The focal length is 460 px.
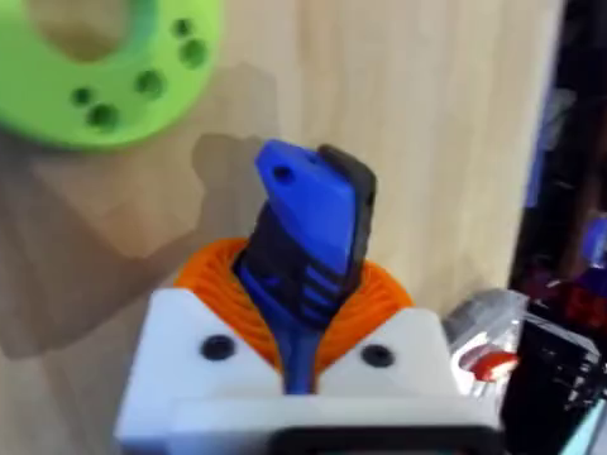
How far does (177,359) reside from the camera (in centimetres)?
12.7

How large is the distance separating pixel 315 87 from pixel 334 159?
0.233 feet

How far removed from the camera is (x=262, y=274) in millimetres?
176

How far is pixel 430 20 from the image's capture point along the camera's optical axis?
0.278 metres

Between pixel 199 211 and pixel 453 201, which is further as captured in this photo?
pixel 453 201

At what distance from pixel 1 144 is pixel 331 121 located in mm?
153

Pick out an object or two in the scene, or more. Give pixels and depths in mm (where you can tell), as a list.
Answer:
- green ring-shaped disc (71, 63)
- blue screwdriver (304, 228): 169 mm

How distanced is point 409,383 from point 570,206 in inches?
49.63

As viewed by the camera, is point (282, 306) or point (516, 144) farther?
point (516, 144)

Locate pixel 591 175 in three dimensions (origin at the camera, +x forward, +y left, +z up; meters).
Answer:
(1.132, -0.693, 0.127)

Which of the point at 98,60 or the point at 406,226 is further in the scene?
the point at 406,226

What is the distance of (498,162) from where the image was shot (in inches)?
16.46

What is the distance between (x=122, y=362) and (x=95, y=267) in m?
0.050

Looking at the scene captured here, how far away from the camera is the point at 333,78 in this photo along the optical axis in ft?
0.770

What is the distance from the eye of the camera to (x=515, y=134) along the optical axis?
42.3 cm

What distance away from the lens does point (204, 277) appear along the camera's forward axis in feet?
0.544

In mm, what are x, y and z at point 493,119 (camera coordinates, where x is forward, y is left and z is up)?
(383, -156, 89)

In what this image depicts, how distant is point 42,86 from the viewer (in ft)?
0.410
